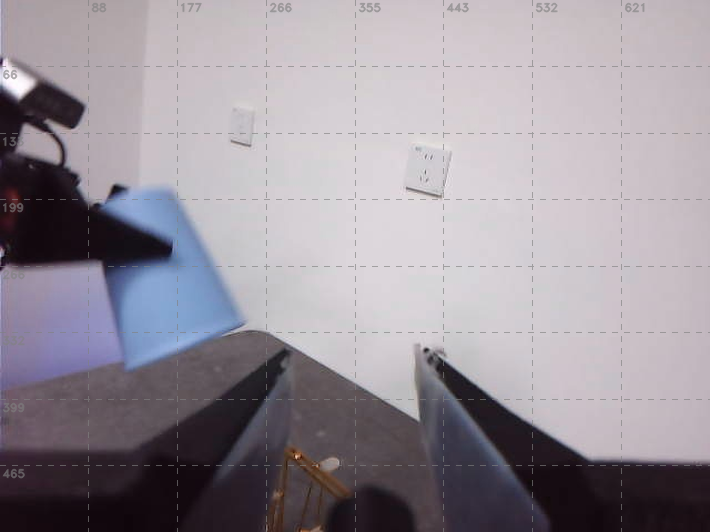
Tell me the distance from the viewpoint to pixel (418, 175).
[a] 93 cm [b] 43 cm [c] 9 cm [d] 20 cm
a
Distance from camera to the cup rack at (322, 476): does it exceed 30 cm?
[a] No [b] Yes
b
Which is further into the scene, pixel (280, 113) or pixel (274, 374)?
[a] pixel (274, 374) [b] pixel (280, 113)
b
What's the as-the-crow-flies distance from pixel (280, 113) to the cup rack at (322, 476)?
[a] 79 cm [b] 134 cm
a
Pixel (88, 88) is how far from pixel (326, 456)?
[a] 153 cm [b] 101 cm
b
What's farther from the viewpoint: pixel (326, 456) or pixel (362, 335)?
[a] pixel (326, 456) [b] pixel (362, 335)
b
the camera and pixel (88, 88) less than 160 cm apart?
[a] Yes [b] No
a
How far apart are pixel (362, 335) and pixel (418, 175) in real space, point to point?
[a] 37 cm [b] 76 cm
a
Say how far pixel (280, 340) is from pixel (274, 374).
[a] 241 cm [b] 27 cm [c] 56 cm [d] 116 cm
d
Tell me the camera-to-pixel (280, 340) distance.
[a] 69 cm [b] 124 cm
b
